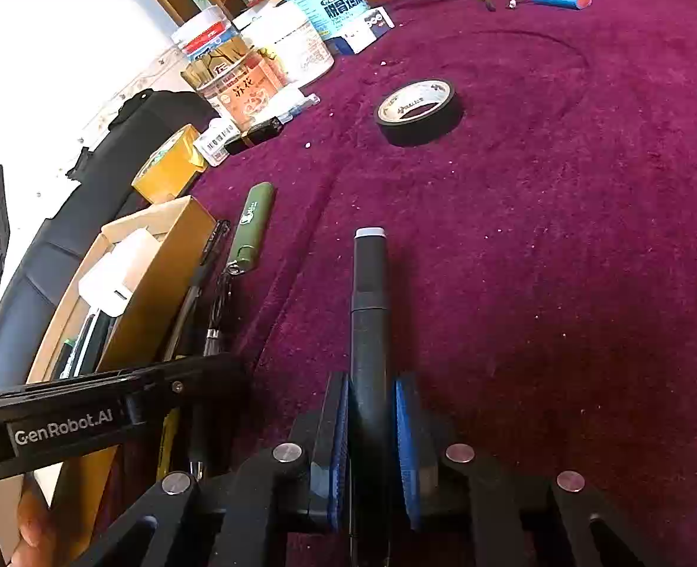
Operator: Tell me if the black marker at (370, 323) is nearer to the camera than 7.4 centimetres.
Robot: no
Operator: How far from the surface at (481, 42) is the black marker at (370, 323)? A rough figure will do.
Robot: About 31 centimetres, straight-line.
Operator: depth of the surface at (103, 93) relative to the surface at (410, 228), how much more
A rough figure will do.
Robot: Estimated 102 centimetres.
